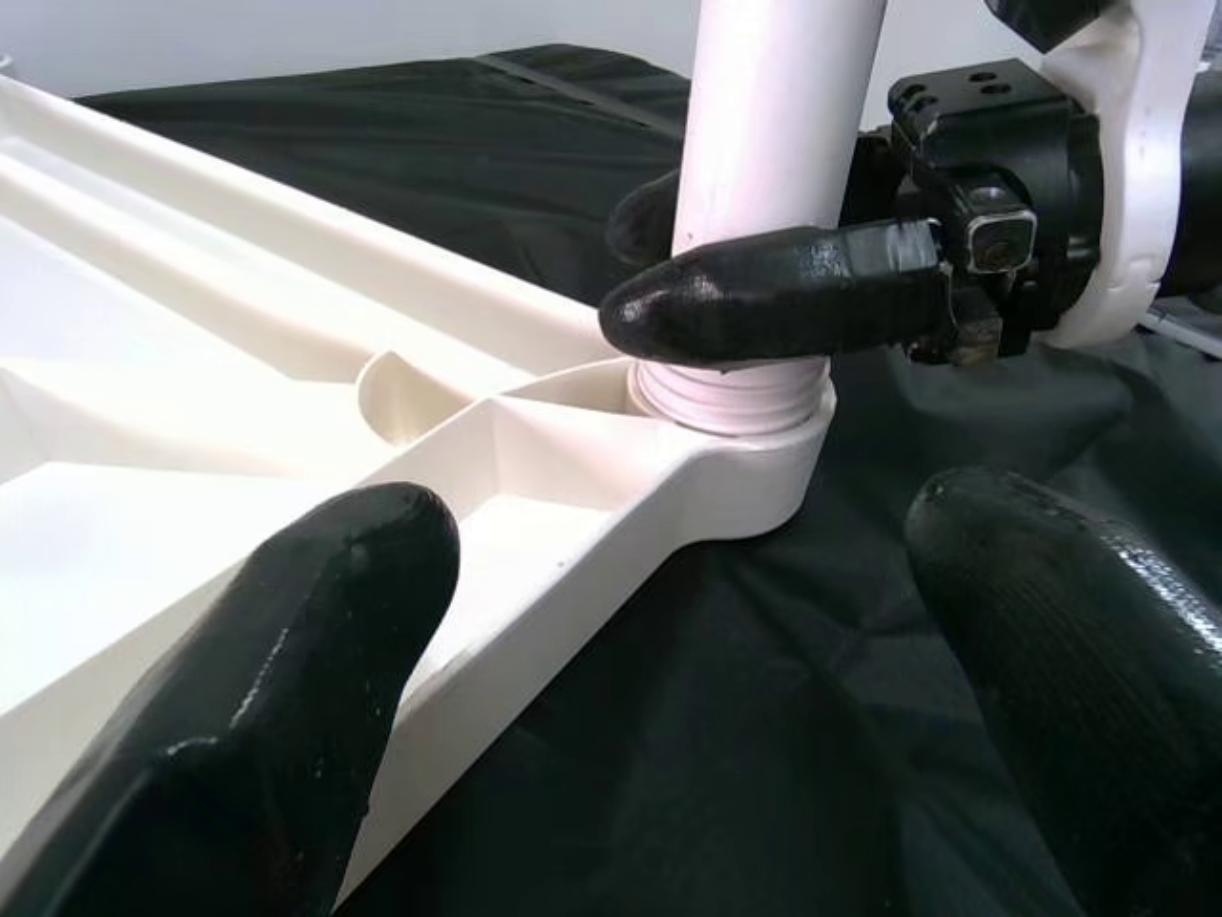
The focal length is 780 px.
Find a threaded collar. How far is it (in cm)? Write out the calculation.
Location: (728, 392)
Endpoints: (631, 398), (823, 398)
Apparent size = 823 - 631 = 192 px
Physical size ~ 4.5 cm
Distance from the camera = focal length * physical size / apparent size = 780 * 4.5 / 192 = 18.3 cm
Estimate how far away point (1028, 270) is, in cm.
14.6
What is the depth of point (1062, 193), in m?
0.14
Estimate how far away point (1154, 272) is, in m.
0.14
